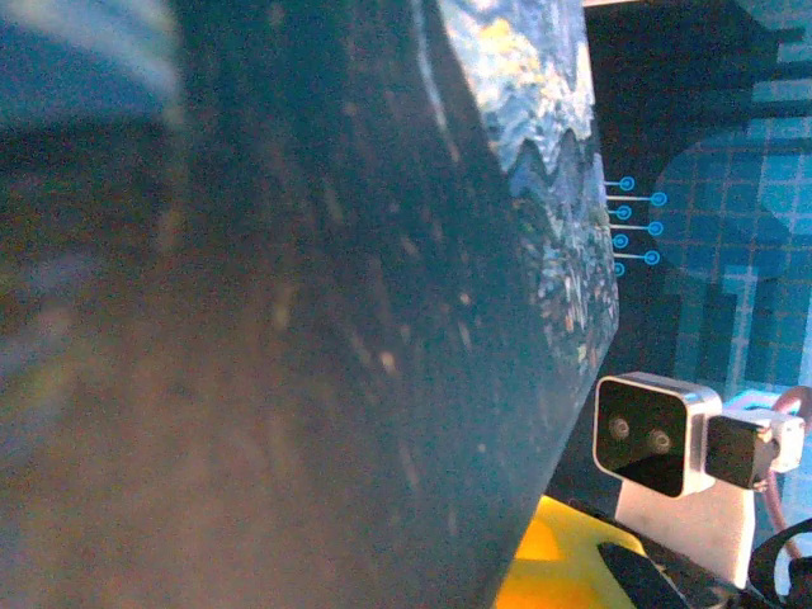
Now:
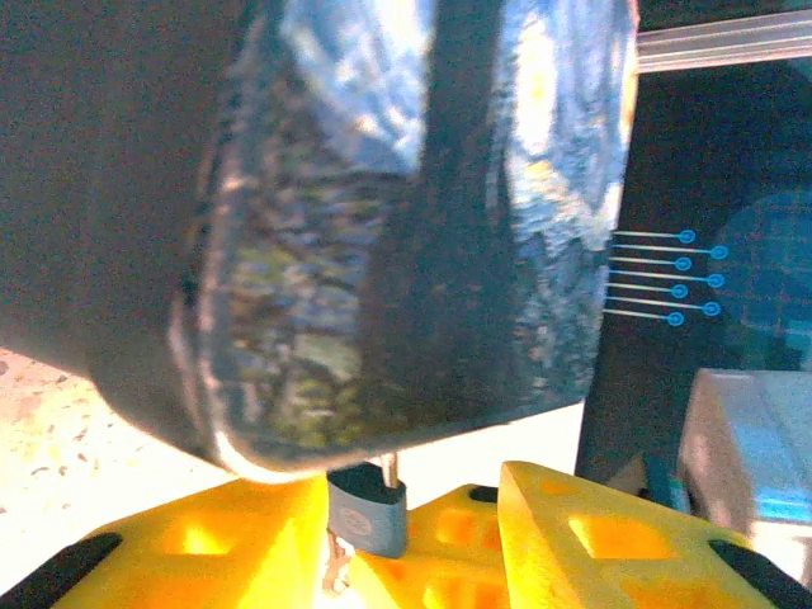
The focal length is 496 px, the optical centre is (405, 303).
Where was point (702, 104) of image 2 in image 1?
[639, 41]
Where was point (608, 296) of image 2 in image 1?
hidden
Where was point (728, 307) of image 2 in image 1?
[668, 255]
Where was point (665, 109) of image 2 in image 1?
[602, 48]
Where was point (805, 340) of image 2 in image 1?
[740, 285]
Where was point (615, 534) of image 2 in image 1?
moved
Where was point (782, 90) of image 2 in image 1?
[718, 24]
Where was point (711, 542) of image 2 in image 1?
on the gripper
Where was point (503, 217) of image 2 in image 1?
moved
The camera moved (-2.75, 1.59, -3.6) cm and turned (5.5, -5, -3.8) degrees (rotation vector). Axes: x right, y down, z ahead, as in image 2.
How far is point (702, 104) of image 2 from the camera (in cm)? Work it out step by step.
Match in image 1: (639, 41)
Lens distortion: small
Without the rotation = (639, 41) rotated by (-5.5, 5, 3.8) degrees = (698, 106)
Parallax in x = 698 - 702 = -4 px, too small to triangulate
Estimated depth: about 65.6 cm
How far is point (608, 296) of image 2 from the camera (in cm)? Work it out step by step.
Match in image 1: hidden, so can't triangulate
Estimated depth: about 69.2 cm
